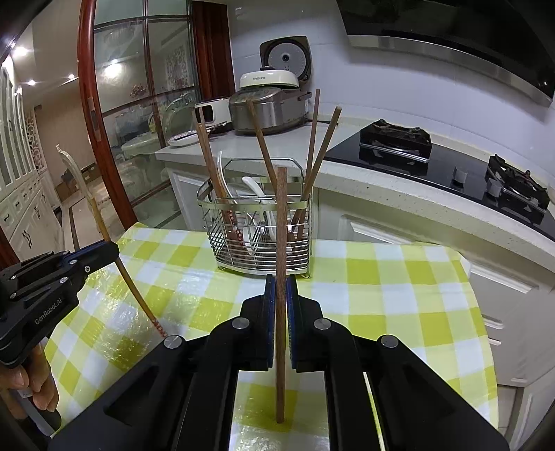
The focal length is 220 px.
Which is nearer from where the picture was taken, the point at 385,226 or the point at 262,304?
the point at 262,304

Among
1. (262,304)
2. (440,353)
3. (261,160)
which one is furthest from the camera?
(261,160)

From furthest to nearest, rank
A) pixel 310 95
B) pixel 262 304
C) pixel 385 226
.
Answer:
pixel 310 95, pixel 385 226, pixel 262 304

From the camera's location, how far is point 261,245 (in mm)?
299

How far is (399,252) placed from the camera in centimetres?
36.3

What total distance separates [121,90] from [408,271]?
1.275m

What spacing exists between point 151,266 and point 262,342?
0.408 m

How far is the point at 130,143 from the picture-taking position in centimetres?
84.2

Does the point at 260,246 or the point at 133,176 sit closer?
the point at 260,246

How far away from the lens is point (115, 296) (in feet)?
1.053

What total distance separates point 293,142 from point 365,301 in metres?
0.525

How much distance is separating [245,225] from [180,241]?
246 mm

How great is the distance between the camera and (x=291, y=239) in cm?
28.8

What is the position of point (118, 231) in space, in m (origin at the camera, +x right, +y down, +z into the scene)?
(-1.687, 0.054, 1.829)

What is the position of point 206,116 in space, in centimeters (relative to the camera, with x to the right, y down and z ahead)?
(-32.8, -50.5, 86.8)

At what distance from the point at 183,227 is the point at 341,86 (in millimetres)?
1243

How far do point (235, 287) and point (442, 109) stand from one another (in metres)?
0.966

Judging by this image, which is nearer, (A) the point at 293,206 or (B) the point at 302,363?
(B) the point at 302,363

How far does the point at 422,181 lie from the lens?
0.380 metres

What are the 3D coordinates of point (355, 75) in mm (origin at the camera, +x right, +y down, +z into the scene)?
(335, -653, 728)

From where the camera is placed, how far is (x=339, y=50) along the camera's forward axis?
2.247 feet

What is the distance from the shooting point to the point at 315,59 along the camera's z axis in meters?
0.770

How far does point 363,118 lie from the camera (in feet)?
2.702
